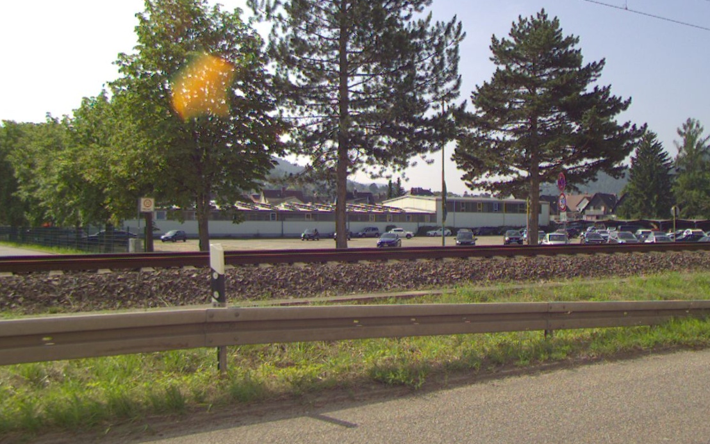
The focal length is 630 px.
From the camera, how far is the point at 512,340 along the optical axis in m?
7.54

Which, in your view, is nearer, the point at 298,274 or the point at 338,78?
the point at 298,274

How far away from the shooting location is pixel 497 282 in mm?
10881

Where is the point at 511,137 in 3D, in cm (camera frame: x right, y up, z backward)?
(797, 413, -3199)

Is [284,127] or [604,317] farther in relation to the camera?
[284,127]

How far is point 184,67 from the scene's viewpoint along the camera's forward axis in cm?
2998

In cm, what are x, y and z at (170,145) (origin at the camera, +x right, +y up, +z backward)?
(-708, 282, -2411)

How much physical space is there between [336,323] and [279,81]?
67.8ft

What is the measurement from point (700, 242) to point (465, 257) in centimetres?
806

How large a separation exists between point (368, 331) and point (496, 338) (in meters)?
1.75

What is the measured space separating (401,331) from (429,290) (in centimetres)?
383

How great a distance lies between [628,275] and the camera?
12.0 m

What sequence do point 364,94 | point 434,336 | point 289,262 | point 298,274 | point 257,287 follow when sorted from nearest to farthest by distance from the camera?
1. point 434,336
2. point 257,287
3. point 298,274
4. point 289,262
5. point 364,94

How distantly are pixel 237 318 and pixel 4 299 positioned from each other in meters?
4.16

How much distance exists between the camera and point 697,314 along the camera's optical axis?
28.8ft

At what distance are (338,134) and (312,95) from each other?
2023mm

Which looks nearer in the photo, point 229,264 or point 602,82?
point 229,264

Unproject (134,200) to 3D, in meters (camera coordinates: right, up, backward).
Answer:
(-11.61, 1.09, -33.28)

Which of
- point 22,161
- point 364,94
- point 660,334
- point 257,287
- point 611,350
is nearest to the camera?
point 611,350

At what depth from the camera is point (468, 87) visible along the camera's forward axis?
3337cm

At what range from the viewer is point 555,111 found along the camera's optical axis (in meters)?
32.9

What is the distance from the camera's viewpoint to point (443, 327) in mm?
6480

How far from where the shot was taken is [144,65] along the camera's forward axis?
91.8 ft
